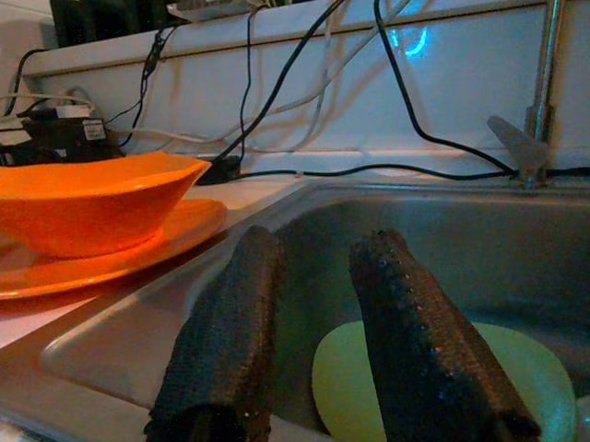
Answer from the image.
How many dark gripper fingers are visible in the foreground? Two dark gripper fingers are visible.
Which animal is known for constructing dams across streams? The beaver is known for constructing dams across streams.
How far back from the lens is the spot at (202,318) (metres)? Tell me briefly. Roughly 0.067m from the viewpoint.
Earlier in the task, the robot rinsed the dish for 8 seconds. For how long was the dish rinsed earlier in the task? The dish was rinsed for 8 seconds.
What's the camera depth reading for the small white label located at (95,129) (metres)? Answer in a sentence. I'd say 0.656m.
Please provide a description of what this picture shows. The picture shows dark, textured gripper fingers in front of a metal sink containing a pale yellow-green item, with orange dishware on the counter to the left and several cables running along the white wall behind.
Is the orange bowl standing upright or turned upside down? The orange bowl is standing upright.
